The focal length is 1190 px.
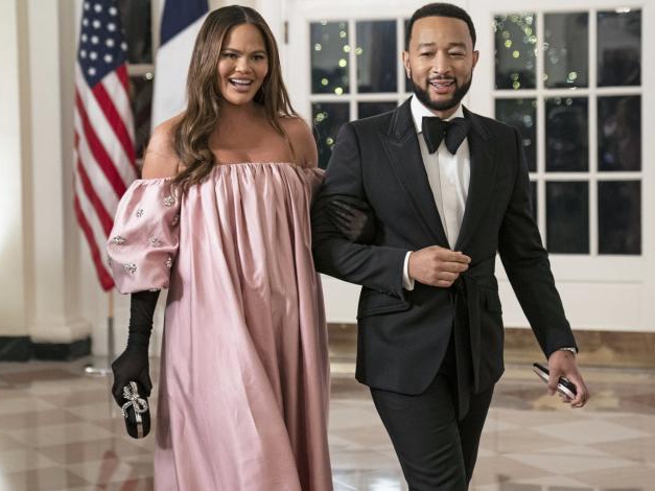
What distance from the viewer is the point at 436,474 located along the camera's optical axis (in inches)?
90.4

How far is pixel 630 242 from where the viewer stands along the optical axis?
21.0 feet

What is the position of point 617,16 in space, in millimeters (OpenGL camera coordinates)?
(1545, 1220, -6333)

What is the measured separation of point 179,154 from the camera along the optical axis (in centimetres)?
266

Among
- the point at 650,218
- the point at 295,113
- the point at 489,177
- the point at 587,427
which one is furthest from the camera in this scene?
the point at 650,218

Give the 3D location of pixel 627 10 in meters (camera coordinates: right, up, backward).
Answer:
(1.59, 1.24, -6.32)

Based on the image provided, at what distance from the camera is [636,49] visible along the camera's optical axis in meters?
6.32

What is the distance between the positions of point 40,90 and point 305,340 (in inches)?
187

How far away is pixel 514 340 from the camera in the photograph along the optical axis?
658 centimetres

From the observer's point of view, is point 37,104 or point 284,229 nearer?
point 284,229

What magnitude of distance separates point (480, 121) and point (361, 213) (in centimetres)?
33

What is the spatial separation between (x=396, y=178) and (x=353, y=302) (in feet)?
14.4

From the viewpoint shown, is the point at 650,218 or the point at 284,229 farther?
the point at 650,218

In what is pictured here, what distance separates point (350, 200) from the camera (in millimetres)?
2429

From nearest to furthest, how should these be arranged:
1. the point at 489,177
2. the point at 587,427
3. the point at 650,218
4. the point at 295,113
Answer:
1. the point at 489,177
2. the point at 295,113
3. the point at 587,427
4. the point at 650,218

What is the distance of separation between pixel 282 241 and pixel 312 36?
4.33m

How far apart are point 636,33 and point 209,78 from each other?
13.8 ft

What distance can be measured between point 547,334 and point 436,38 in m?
0.66

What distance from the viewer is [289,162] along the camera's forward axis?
2761 millimetres

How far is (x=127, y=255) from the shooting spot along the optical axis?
2.64 metres

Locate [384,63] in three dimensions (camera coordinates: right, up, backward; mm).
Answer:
(323, 1025, -6708)

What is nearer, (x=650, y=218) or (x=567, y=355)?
(x=567, y=355)

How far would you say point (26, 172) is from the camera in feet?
23.0
